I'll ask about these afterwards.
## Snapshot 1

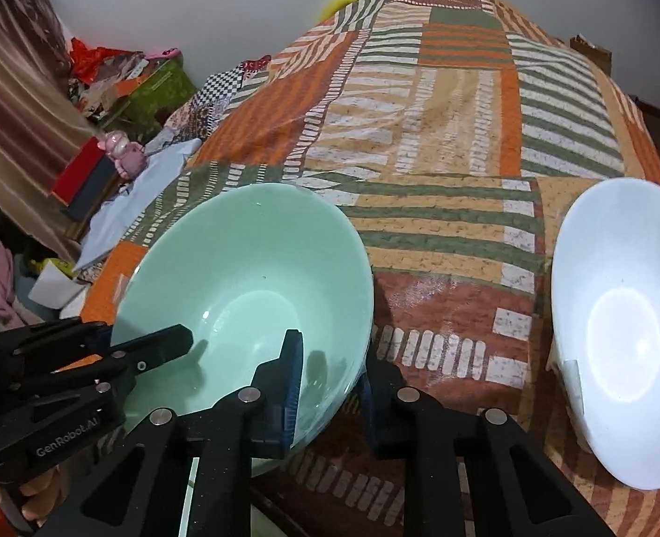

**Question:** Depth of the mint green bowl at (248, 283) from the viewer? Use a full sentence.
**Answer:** From the viewpoint of this photo, the mint green bowl at (248, 283) is 6.7 inches away.

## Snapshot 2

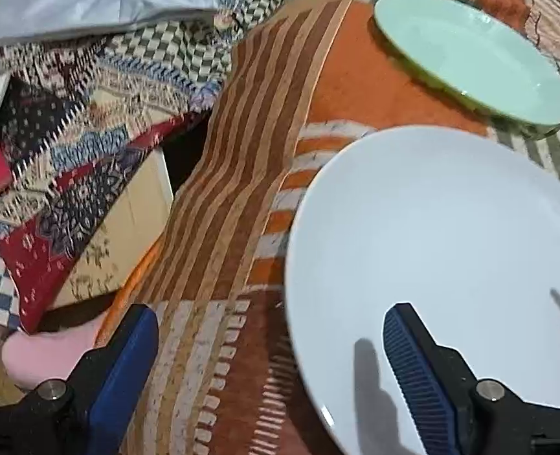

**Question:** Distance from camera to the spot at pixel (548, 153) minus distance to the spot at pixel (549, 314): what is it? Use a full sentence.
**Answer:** Behind the spot at pixel (549, 314), at a greater camera distance, sits the spot at pixel (548, 153), by 2.7 inches.

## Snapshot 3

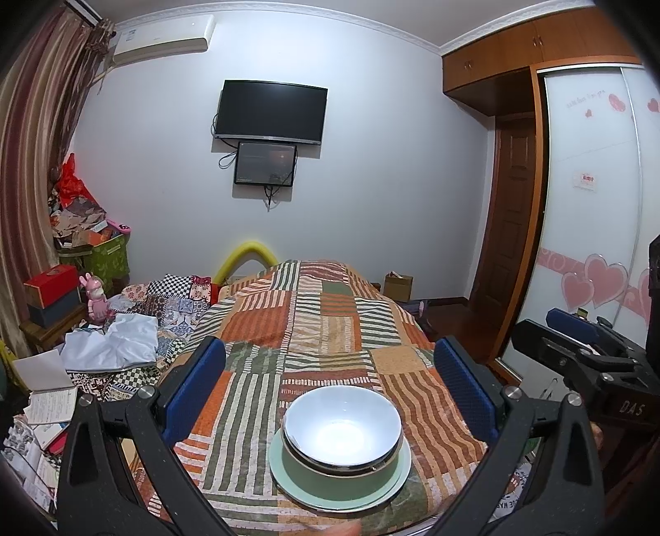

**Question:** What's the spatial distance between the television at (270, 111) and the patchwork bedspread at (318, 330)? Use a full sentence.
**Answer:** The real-world distance between the television at (270, 111) and the patchwork bedspread at (318, 330) is approximately 57.4 inches.

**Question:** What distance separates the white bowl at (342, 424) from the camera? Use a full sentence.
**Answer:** The distance from the camera to the white bowl at (342, 424) comes out to 12.1 inches.

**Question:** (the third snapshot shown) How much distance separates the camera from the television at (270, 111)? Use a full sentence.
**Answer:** The z-distance from the camera to the television at (270, 111) is 56.2 inches.

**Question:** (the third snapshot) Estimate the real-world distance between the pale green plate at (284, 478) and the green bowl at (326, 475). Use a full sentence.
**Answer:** The green bowl at (326, 475) lies at a distance from the pale green plate at (284, 478) of about 2.8 inches.

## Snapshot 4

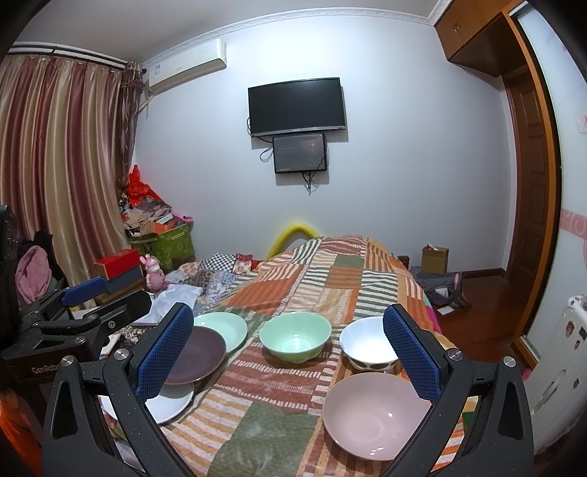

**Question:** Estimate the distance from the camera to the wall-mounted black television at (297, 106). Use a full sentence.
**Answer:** The camera sees the wall-mounted black television at (297, 106) at a depth of 58.3 inches.

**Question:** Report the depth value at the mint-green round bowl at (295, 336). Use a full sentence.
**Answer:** The mint-green round bowl at (295, 336) appears at a camera distance of 18.8 inches.

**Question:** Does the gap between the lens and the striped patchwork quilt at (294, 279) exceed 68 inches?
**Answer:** no

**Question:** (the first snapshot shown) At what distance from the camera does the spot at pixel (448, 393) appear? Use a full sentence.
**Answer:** Seen from the camera, the spot at pixel (448, 393) lies at a depth of 4.2 inches.

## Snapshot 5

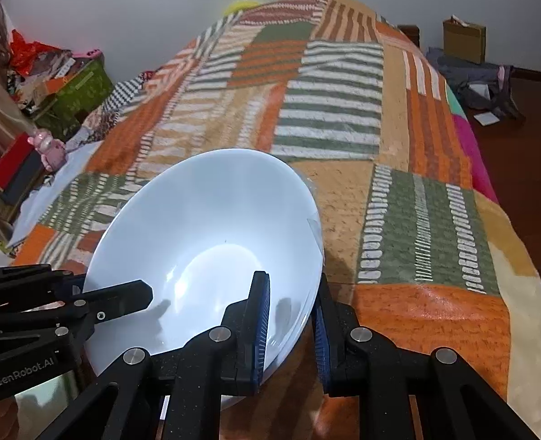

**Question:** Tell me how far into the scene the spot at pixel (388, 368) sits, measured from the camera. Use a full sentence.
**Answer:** The spot at pixel (388, 368) is at a depth of 2.4 inches.

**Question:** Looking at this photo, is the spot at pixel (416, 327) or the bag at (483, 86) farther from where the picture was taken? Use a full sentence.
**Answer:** Of the spot at pixel (416, 327) and the bag at (483, 86), the one with the larger depth is the bag at (483, 86).

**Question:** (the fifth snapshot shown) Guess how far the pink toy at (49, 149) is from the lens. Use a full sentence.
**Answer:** The pink toy at (49, 149) is at a depth of 33.4 inches.

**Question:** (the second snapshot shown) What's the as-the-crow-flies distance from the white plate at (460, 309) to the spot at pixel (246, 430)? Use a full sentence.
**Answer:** The direct distance between the white plate at (460, 309) and the spot at pixel (246, 430) works out to 3.8 inches.

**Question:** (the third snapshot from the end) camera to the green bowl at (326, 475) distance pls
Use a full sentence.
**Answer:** The image puts the green bowl at (326, 475) at a depth of 8.0 inches.

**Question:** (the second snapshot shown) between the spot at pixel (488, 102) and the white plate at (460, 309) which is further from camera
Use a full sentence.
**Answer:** Measured from the camera, the farther of the spot at pixel (488, 102) and the white plate at (460, 309) is the spot at pixel (488, 102).

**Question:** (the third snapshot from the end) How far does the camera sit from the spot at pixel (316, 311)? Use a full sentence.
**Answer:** The estimated depth of the spot at pixel (316, 311) from the camera is 30.5 inches.

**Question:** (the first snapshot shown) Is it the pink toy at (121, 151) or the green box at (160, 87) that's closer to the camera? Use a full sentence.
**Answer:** Of the pink toy at (121, 151) and the green box at (160, 87), the one in front from the camera's view is the pink toy.

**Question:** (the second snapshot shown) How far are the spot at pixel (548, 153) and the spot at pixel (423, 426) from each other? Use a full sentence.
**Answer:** The distance separating the spot at pixel (548, 153) and the spot at pixel (423, 426) is roughly 9.1 inches.

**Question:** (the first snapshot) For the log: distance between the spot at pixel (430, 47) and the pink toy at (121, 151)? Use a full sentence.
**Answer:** The spot at pixel (430, 47) and the pink toy at (121, 151) sit about 37.8 inches from each other.

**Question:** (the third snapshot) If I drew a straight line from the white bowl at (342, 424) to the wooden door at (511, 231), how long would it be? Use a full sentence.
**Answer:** Measured in 3D, the distance from the white bowl at (342, 424) to the wooden door at (511, 231) is 90.9 inches.

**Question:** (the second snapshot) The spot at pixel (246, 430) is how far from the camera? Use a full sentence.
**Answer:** From where the picture was taken, the spot at pixel (246, 430) is about 4.8 inches away.

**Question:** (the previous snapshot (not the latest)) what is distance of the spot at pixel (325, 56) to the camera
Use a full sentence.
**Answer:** The spot at pixel (325, 56) appears at a camera distance of 53.6 inches.

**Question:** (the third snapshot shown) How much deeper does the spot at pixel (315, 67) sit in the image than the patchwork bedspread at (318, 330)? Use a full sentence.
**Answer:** Subtracting the depth of the patchwork bedspread at (318, 330) from that of the spot at pixel (315, 67) gives 29.7 inches.

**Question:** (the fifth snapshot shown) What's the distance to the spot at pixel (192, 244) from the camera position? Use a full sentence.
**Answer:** The image puts the spot at pixel (192, 244) at a depth of 7.2 inches.

